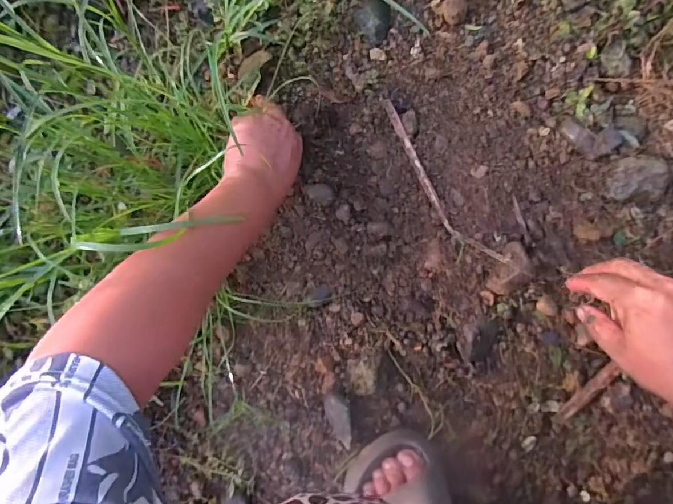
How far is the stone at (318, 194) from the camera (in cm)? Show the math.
Edges: (304, 185), (332, 201)
Actual size ≈ 3.7 cm
Size in the image = sqrt((332 - 304)^2 + (201 - 185)^2) = 32 px
Focal length ≈ 440 px
Depth = focal length * actual size / size in the image = 440 * 3.7 / 32 = 50.9 cm
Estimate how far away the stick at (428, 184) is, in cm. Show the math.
Edges: (382, 102), (503, 263)
Actual size ≈ 22.3 cm
Size in the image = sqrt((503 - 382)^2 + (263 - 102)^2) = 201 px
Depth = focal length * actual size / size in the image = 440 * 22.3 / 201 = 48.8 cm
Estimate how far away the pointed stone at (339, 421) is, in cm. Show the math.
Edges: (337, 393), (347, 450)
Actual size ≈ 6.4 cm
Size in the image = sqrt((347 - 337)^2 + (450 - 393)^2) = 58 px
Depth = focal length * actual size / size in the image = 440 * 6.4 / 58 = 48.6 cm
